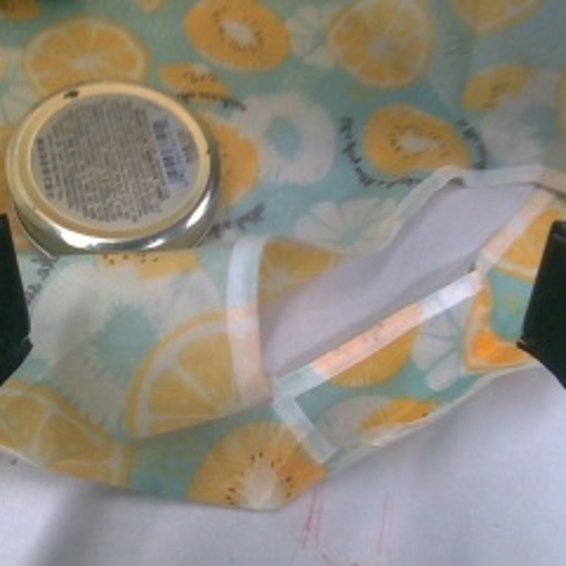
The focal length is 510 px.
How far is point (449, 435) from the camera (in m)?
0.173
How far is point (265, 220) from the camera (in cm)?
19.1
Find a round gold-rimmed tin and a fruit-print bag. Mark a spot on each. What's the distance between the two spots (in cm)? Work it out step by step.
Round gold-rimmed tin: at (114, 161), depth ~ 16.7 cm
Fruit-print bag: at (430, 123), depth ~ 22.6 cm
Difference in the image plane ~ 12.9 cm
Depth difference = 22.6 - 16.7 = 5.9 cm
Total distance = sqrt(difference in the image plane**2 + depth difference**2) = sqrt(12.9**2 + 5.9**2) = 14.2 cm
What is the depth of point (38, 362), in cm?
12.2
